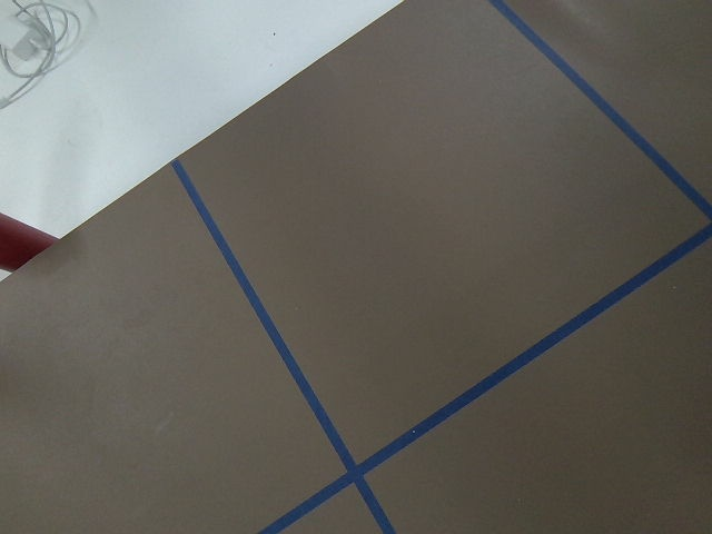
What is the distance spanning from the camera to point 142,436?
52.3cm

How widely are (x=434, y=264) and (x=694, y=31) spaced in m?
0.355

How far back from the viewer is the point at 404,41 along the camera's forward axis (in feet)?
1.914

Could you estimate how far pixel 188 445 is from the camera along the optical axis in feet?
1.679

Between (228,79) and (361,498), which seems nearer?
(361,498)

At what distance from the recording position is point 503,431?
1.504ft

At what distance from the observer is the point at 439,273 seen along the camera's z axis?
0.507 meters

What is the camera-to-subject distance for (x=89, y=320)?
0.570 meters

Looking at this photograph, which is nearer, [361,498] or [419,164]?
[361,498]

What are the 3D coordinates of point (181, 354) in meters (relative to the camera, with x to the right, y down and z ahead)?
(-0.182, 0.089, 0.539)

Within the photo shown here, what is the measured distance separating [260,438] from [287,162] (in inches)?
11.49

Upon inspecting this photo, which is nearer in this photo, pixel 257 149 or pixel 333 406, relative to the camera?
pixel 333 406

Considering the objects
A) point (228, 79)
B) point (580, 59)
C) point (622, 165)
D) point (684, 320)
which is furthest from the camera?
point (228, 79)

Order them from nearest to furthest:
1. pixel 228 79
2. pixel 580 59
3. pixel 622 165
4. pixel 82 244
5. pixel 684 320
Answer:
pixel 684 320, pixel 622 165, pixel 580 59, pixel 82 244, pixel 228 79

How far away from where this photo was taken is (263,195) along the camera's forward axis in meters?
0.568

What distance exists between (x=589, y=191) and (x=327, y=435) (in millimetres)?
343

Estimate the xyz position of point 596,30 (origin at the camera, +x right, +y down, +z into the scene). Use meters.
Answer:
(0.253, -0.251, 0.541)

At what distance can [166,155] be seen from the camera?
731mm

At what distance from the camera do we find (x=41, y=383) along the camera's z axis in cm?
56.2

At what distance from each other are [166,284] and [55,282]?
142 millimetres

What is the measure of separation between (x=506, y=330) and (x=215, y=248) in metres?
0.315

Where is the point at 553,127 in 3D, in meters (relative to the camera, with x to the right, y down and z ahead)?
(0.200, -0.144, 0.523)

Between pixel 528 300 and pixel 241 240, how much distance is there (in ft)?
0.989
